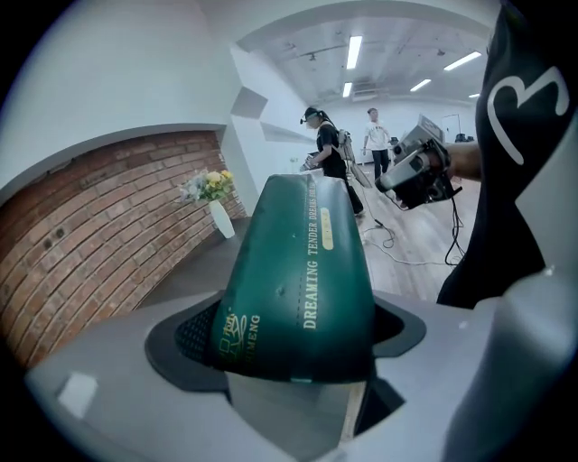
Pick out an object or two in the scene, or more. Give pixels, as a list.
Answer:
- red brick wall [81, 253]

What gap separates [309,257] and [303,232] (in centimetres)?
2.0

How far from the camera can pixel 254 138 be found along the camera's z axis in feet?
3.095

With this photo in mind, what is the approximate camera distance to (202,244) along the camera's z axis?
687 millimetres

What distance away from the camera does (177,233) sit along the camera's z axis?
584 mm

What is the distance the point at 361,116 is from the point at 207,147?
550.5 centimetres

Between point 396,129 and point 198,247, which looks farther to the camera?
point 396,129

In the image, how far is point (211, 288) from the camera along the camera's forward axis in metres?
0.390

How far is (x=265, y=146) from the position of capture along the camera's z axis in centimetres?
109.7

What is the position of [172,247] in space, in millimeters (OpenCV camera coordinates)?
(-594, 86, 549)

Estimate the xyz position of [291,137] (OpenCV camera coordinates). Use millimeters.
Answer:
(-4, -1630, 2112)

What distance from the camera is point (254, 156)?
3.098 ft

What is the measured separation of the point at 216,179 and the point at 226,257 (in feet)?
1.168

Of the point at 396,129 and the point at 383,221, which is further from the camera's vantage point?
the point at 396,129

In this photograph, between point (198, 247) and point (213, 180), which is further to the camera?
point (198, 247)

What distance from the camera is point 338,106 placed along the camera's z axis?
146.57 inches

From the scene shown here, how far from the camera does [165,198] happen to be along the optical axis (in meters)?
0.525

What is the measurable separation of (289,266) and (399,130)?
20.110 ft
